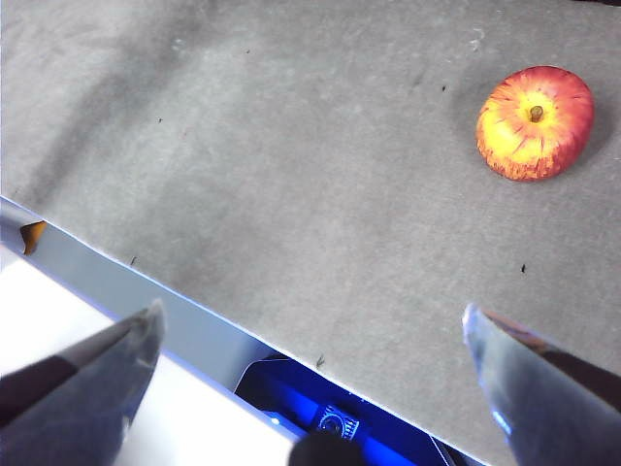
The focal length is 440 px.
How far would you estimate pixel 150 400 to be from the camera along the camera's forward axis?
0.38 meters

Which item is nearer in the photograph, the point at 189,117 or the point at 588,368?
the point at 588,368

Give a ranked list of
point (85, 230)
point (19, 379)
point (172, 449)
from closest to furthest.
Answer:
1. point (19, 379)
2. point (172, 449)
3. point (85, 230)

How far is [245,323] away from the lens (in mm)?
367

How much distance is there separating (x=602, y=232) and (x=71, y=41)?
0.65 meters

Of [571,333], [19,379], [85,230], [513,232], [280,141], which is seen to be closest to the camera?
[19,379]

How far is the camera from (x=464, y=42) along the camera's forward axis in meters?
0.38

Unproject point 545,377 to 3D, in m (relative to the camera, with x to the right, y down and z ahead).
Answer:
(0.050, 0.032, 0.096)

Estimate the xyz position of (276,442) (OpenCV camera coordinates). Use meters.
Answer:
(-0.031, 0.157, 0.328)

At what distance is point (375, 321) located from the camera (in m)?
0.33

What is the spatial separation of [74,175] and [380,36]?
1.205 feet

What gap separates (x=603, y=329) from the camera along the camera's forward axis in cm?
27.8

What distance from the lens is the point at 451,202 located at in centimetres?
33.9

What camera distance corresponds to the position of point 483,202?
0.33 m

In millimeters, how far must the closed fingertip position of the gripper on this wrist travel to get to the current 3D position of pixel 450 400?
205

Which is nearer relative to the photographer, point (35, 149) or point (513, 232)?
point (513, 232)

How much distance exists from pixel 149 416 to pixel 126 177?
24.4 centimetres

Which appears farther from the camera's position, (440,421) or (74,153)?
(74,153)

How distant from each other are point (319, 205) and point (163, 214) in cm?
16.5

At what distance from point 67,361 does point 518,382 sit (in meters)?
0.10

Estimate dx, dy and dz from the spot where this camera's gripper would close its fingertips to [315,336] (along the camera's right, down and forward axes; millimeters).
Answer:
(-2, 57, 210)

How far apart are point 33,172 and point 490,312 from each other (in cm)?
52.9

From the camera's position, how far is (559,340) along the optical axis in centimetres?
28.5

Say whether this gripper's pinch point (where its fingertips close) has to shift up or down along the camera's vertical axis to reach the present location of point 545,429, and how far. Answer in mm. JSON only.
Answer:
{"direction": "down", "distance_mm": 18}

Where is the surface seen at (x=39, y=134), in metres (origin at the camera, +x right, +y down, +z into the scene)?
(-0.348, -0.121, 0.548)

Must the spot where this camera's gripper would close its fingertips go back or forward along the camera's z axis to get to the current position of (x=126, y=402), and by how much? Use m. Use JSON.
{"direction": "back", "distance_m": 0.026}

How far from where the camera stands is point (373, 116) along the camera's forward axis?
1.271 ft
